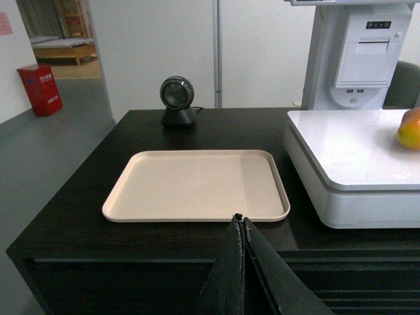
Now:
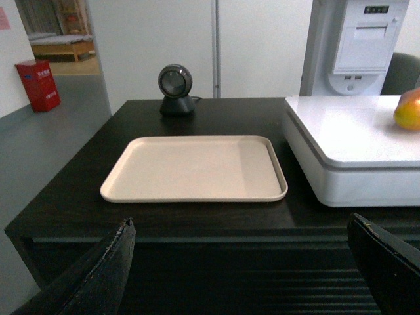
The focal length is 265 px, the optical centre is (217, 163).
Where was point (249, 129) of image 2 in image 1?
[251, 142]
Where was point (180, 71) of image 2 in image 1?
[181, 83]
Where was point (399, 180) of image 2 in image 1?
[402, 202]
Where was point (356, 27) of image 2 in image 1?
[358, 42]
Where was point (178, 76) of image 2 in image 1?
[179, 88]
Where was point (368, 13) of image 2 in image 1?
[370, 28]
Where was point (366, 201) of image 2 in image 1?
[369, 223]
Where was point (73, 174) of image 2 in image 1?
[75, 190]
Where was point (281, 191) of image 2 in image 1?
[284, 211]
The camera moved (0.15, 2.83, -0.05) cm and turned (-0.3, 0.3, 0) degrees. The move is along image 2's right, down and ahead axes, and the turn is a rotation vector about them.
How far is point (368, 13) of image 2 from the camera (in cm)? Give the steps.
Same point in image 1: (370, 28)
Lens distortion: small
Corrected for the turn = (370, 28) rotated by (0.3, -0.3, 0) degrees = (369, 27)
Disparity in y = 27 - 13 = 14 px
Pixels from centre = 27 - 163 = -136 px
Depth = (focal length · move down - pixels from centre · move ahead) / disparity = (265 · 2.83 - (-136) · (-0.05)) / 14 = (749.95 - 6.8) / 14 = 743.15 / 14 = 53.1 cm
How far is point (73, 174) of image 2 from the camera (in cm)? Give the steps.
Same point in image 1: (75, 190)
Lens distortion: small
Corrected for the turn = (75, 190) rotated by (0.3, -0.3, 0) degrees = (73, 189)
Disparity in y = 189 - 174 = 15 px
Pixels from centre = 189 - 163 = 26 px
Depth = (focal length · move down - pixels from centre · move ahead) / disparity = (265 · 2.83 - 26 · (-0.05)) / 15 = (749.95 - (-1.3)) / 15 = 751.25 / 15 = 50.1 cm
